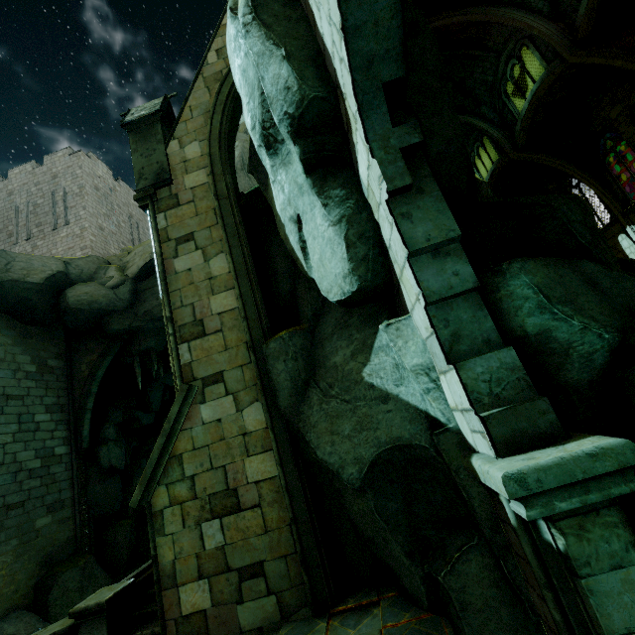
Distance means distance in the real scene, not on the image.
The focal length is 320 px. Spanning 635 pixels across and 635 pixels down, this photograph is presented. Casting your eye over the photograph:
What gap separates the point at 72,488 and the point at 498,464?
21710 mm

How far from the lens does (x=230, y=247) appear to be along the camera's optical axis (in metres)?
6.91

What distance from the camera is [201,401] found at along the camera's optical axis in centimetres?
614

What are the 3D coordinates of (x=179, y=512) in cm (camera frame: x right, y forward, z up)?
(-247, 567, -348)

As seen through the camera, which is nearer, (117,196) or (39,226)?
(39,226)

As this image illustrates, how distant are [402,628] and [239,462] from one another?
10.8 ft

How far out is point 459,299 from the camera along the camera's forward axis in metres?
3.37

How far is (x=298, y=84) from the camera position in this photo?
13.2 feet

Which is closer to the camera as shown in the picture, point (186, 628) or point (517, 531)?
point (517, 531)

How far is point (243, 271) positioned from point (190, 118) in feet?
15.4

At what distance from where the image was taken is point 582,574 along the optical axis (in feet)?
7.15

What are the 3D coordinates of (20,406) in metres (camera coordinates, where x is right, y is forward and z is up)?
(-14.57, 15.57, -4.35)

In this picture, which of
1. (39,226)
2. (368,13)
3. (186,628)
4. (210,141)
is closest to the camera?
(368,13)

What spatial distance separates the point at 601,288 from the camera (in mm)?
3631

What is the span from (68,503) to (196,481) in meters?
16.3

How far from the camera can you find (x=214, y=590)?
17.3 ft

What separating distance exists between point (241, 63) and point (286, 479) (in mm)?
7484

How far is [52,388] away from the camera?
687 inches

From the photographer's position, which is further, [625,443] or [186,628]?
[186,628]

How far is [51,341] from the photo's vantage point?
60.1ft

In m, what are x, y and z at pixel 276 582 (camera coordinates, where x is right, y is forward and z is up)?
(-0.67, 5.16, -4.32)

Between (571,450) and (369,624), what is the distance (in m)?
4.09

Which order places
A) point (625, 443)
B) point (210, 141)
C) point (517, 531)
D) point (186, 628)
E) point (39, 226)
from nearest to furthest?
point (625, 443) → point (517, 531) → point (186, 628) → point (210, 141) → point (39, 226)
